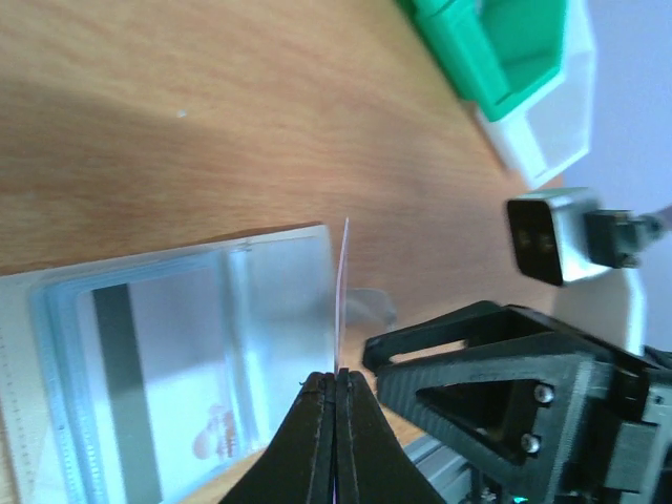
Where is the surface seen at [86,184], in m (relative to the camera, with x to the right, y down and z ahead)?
(-0.090, -0.024, 0.149)

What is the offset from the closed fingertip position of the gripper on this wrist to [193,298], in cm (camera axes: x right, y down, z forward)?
(-5.8, -1.3, 7.4)

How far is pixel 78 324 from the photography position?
0.136m

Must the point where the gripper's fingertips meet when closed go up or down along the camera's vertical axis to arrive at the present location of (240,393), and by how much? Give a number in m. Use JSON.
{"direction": "down", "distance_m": 0.032}

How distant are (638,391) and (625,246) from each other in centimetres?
5.9

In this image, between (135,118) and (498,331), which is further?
(498,331)

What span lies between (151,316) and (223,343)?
36 millimetres

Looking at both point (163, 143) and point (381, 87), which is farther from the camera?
point (381, 87)

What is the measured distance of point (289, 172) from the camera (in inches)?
8.72

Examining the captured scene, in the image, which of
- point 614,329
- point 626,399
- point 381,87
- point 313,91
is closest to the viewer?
point 626,399

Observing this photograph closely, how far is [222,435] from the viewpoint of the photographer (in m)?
0.178

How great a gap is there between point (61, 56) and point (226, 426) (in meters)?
0.158

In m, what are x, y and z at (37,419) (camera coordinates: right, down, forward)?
(-0.095, 0.055, 0.131)

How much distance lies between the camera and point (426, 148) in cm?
33.1

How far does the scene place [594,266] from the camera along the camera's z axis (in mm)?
176

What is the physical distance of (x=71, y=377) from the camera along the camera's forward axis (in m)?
0.136

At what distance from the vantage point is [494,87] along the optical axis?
33.5 cm

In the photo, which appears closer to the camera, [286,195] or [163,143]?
[163,143]

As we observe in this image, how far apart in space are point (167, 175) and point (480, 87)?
0.880 ft

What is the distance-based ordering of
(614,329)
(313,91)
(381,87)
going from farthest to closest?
(381,87)
(313,91)
(614,329)

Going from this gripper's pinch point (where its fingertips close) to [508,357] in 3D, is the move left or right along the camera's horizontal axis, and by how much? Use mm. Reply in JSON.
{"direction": "right", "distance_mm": 67}

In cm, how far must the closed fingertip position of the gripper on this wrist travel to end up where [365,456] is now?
3.7

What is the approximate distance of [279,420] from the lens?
20.6 centimetres

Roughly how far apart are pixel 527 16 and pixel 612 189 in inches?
15.27

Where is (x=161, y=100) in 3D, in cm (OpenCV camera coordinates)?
(-7.1, -6.2, 17.0)

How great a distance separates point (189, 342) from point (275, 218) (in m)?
0.077

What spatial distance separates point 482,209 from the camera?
40.9 centimetres
